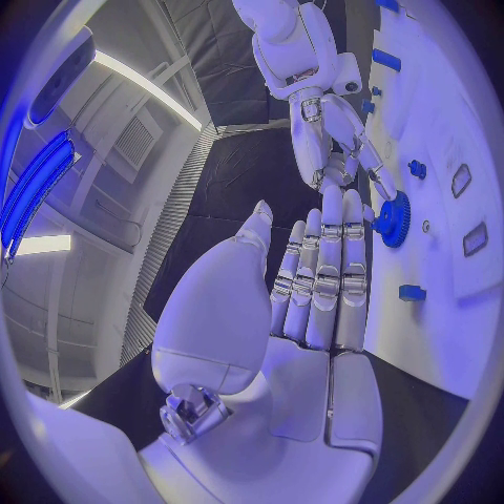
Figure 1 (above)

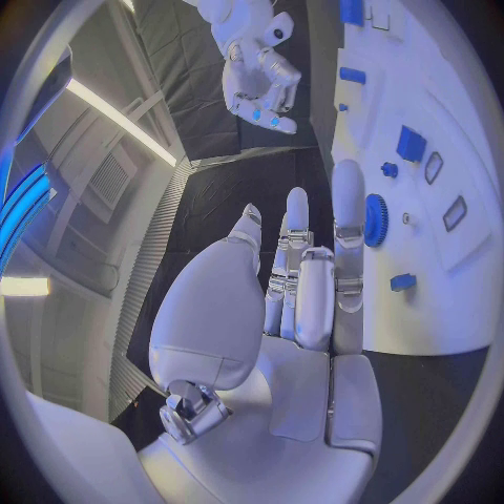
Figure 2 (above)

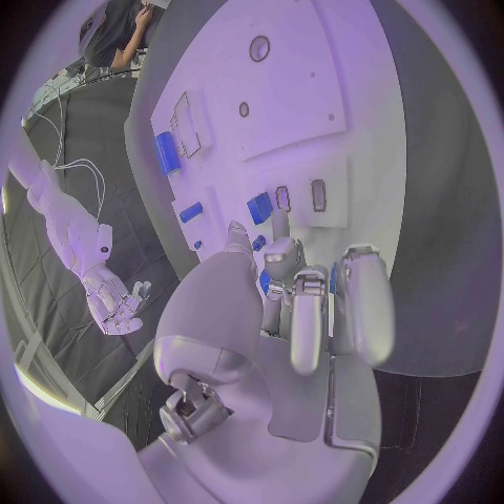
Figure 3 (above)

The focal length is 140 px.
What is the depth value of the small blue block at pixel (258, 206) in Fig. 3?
Roughly 13.7 cm
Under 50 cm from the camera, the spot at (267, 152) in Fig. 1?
No
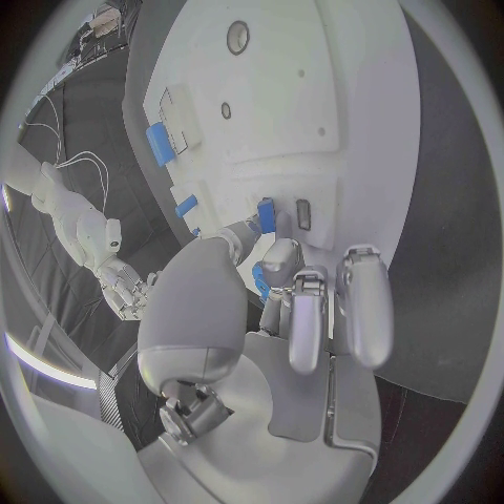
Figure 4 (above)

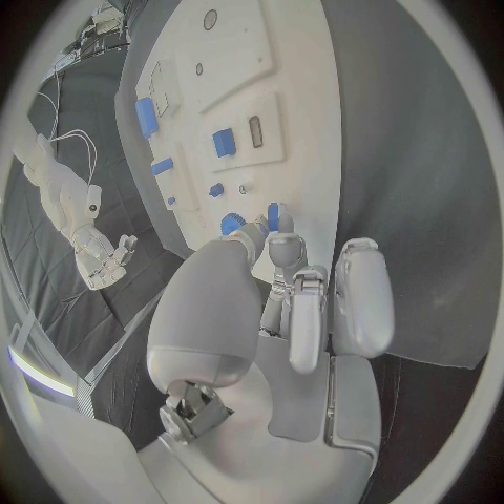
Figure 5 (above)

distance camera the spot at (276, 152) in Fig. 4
Roughly 9.7 cm
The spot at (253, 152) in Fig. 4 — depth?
Roughly 11.0 cm
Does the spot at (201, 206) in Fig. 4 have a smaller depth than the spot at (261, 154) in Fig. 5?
No
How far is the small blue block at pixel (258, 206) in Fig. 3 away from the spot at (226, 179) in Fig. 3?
Roughly 7.2 cm
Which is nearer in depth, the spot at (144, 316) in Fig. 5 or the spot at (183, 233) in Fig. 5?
The spot at (183, 233) in Fig. 5
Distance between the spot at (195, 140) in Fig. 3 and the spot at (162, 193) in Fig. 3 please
Roughly 26.0 cm
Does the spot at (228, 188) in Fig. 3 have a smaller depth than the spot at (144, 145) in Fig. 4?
Yes
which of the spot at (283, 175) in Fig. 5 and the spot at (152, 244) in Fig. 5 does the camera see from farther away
The spot at (152, 244) in Fig. 5
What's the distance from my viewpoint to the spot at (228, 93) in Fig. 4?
Roughly 8.9 cm
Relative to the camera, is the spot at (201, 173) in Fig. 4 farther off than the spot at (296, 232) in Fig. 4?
Yes
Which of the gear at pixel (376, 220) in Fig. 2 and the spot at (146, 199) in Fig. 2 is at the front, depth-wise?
The gear at pixel (376, 220) in Fig. 2
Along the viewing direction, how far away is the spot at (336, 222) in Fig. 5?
Roughly 12.6 cm
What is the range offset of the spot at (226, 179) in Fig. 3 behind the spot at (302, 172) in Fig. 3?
Roughly 6.3 cm
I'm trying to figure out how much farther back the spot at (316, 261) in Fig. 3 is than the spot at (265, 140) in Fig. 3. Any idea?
Roughly 3.7 cm
